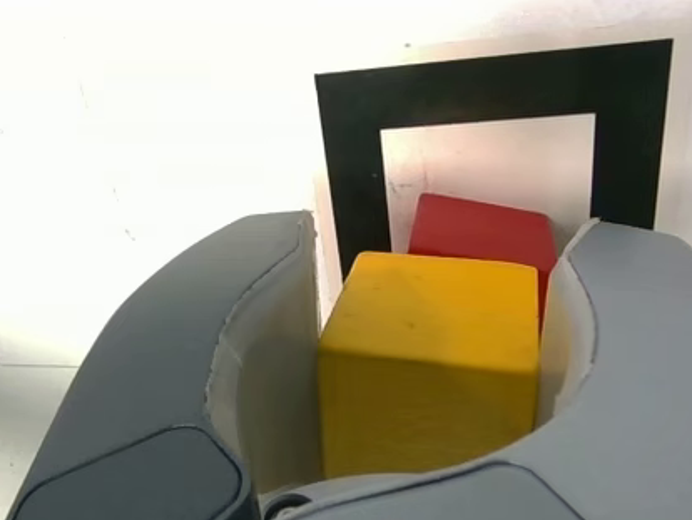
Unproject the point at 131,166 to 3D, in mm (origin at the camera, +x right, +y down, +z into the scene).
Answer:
(-74, -32, 222)

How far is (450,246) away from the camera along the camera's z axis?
0.18 metres

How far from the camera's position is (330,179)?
0.21 meters

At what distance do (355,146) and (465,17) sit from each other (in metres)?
0.05

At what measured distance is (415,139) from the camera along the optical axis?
0.20 m

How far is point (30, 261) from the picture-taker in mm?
249

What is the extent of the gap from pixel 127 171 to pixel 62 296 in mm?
66

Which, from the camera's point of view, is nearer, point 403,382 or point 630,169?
point 403,382

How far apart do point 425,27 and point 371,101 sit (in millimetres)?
26

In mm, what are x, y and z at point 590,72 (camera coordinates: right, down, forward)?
(67, -51, 183)

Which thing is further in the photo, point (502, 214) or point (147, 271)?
point (147, 271)

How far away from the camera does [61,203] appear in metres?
0.23

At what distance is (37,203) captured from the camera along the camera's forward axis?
236 mm

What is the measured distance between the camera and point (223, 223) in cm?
22.5

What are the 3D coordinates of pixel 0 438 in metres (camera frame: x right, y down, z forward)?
(-0.165, 0.086, 0.300)

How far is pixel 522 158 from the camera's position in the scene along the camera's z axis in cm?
19.7

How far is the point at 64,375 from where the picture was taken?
0.27 m

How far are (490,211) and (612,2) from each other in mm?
64

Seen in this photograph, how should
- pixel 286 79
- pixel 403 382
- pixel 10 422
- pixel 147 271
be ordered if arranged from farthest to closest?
pixel 10 422 > pixel 147 271 > pixel 286 79 > pixel 403 382

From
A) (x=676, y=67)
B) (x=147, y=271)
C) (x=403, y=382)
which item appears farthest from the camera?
(x=147, y=271)

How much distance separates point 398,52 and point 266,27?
0.04m

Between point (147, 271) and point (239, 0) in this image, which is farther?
point (147, 271)

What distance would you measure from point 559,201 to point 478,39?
0.05 m
